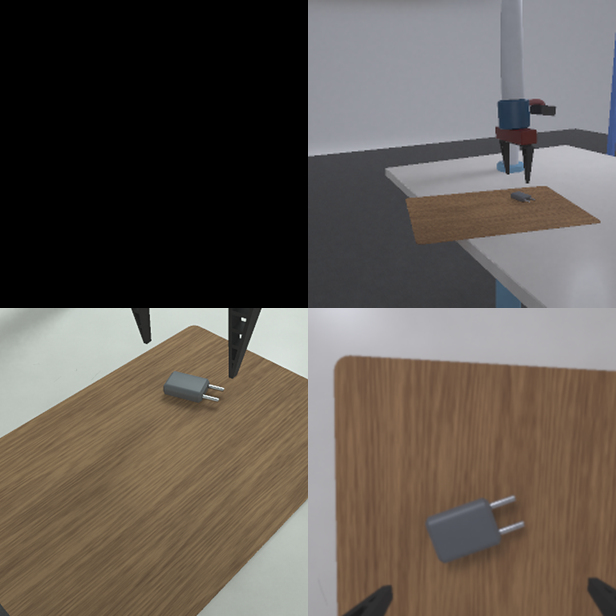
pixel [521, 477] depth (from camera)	20.7 centimeters.
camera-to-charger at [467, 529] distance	19.4 centimeters.
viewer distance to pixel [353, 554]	21.0 centimeters.
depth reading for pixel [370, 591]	21.0 centimeters.
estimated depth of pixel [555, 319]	20.7 centimeters.
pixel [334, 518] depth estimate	21.2 centimeters.
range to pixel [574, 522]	20.6 centimeters.
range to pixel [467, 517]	19.4 centimeters.
